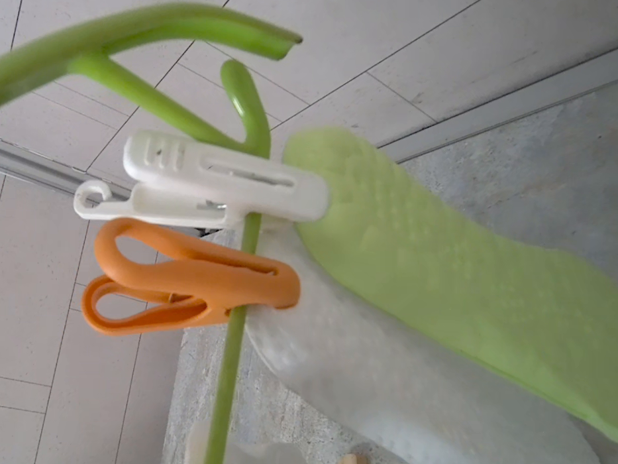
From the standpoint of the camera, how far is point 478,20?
1.147 feet

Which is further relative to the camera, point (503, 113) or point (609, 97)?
point (503, 113)

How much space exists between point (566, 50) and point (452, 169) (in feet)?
0.291

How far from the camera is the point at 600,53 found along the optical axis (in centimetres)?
36.3

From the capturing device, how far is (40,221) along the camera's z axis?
57.7 cm

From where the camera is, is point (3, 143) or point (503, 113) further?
point (3, 143)

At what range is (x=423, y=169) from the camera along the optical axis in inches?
16.63

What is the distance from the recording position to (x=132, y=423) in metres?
0.628

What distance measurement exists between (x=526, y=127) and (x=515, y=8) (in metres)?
0.073

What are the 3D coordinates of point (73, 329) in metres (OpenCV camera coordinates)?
(-0.345, 0.133, 0.590)

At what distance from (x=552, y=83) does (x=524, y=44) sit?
30mm

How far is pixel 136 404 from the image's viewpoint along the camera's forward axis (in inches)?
25.08

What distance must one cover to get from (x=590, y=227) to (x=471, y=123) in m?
0.114

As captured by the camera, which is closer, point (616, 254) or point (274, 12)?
point (616, 254)

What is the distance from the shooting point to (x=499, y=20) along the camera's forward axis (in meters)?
0.350

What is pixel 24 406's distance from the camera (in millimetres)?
528

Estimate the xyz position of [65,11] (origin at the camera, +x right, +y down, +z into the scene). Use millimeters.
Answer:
(-191, -165, 334)
